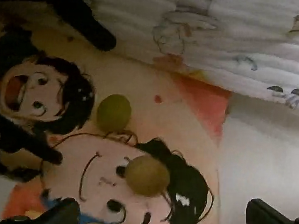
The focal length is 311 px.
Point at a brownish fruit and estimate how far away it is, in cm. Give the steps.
Pixel: (148, 174)
Edges: (127, 165), (167, 187)
Apparent span = √((167 − 127)² + (187 − 165)²) = 46 px
Real span ≈ 3.2 cm
Depth = focal length × real span / apparent span = 311 × 3.2 / 46 = 21.6 cm
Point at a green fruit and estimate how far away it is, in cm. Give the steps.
Pixel: (113, 111)
Edges: (96, 114), (131, 114)
Apparent span = 131 − 96 = 35 px
Real span ≈ 2.8 cm
Depth = focal length × real span / apparent span = 311 × 2.8 / 35 = 24.9 cm
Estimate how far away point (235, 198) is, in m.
0.233
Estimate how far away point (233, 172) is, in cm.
24.9
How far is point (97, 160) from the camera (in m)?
0.213
